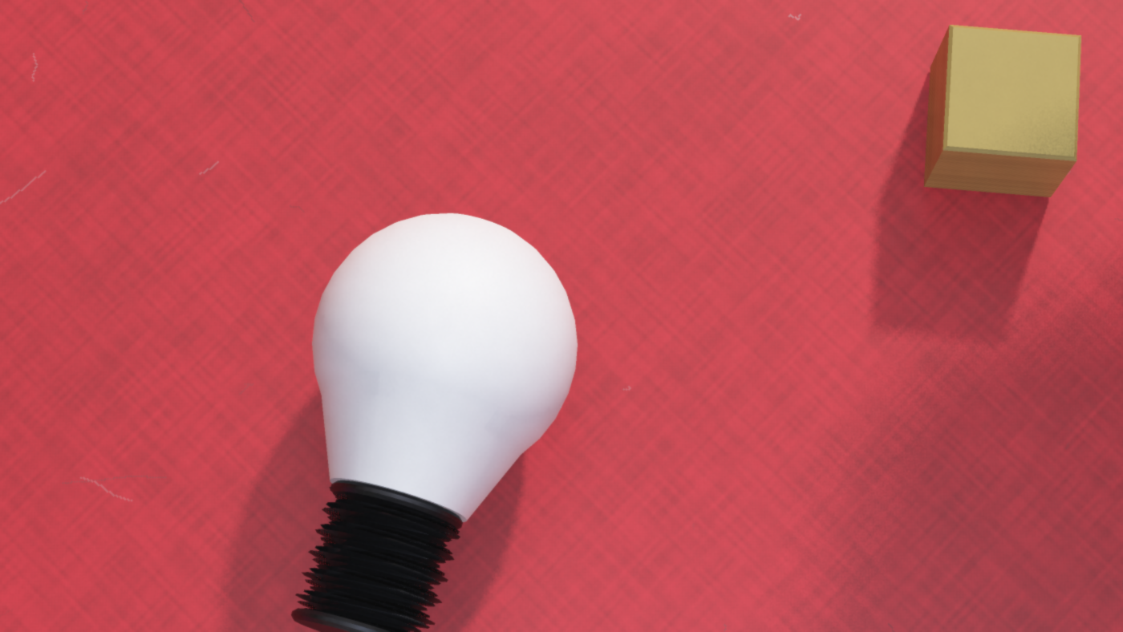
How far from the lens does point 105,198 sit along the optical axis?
0.458 m

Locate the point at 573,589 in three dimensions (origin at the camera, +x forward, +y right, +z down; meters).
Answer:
(0.439, 0.002, 0.052)

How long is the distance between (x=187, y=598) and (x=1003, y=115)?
0.591 ft

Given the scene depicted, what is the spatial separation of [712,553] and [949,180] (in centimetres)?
8.7

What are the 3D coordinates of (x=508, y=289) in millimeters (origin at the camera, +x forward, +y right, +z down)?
(407, -9, -5)

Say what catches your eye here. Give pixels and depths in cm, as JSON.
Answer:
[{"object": "bulb", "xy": [426, 405], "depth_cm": 40.3}]

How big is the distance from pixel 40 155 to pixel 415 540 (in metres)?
0.117

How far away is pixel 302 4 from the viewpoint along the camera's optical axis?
46.7 cm

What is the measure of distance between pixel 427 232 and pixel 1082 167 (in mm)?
137

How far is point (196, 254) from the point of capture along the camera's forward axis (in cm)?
45.5

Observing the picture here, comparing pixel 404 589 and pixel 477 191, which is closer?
pixel 404 589

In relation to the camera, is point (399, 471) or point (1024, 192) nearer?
point (399, 471)

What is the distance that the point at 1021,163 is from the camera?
17.22 inches

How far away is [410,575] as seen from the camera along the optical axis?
411 mm

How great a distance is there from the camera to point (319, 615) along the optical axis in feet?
1.322

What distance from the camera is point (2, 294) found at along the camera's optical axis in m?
0.453

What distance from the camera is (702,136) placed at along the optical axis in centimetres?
46.0
